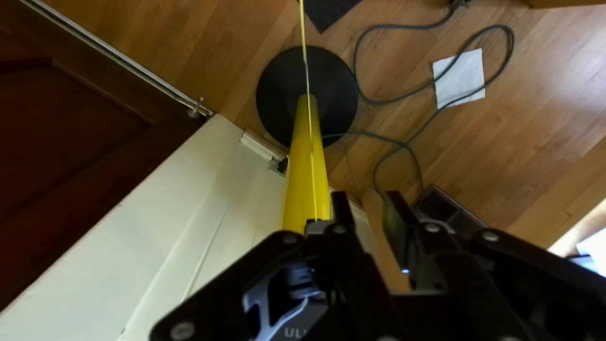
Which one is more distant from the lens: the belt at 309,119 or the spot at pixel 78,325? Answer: belt at 309,119
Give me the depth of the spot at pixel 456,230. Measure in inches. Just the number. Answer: 55.5
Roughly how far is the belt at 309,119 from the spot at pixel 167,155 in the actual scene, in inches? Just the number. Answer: 14.7
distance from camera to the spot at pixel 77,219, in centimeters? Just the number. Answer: 55.4
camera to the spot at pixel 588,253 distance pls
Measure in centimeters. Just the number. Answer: 54.6
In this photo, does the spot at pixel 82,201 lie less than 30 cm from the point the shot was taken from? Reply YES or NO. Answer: NO.
